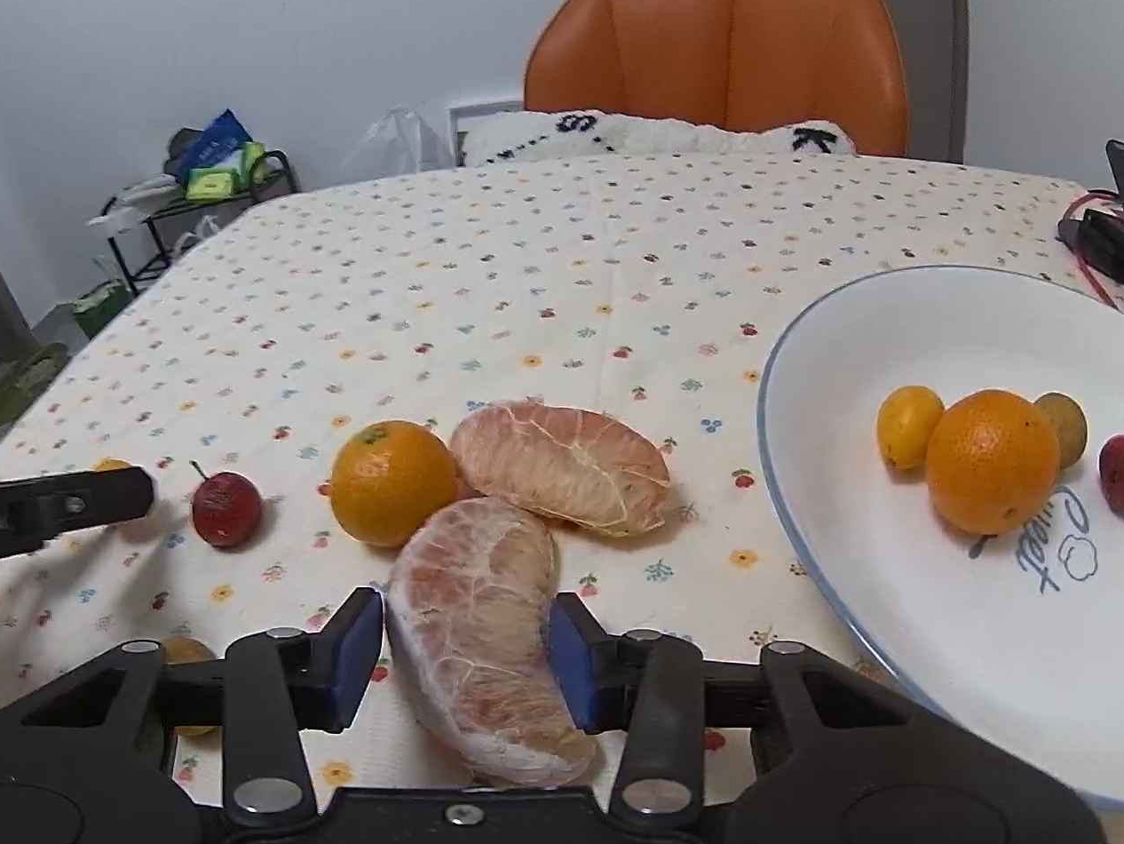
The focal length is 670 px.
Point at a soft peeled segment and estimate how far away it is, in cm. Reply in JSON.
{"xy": [471, 583], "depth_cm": 13.3}
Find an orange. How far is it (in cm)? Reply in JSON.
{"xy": [994, 455], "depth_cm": 13.3}
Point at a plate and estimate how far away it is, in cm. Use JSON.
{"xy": [969, 615], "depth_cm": 13.6}
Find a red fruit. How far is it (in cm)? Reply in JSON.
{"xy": [225, 498], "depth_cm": 21.5}
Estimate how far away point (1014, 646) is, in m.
0.12
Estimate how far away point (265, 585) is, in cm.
20.5
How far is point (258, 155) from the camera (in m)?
1.66
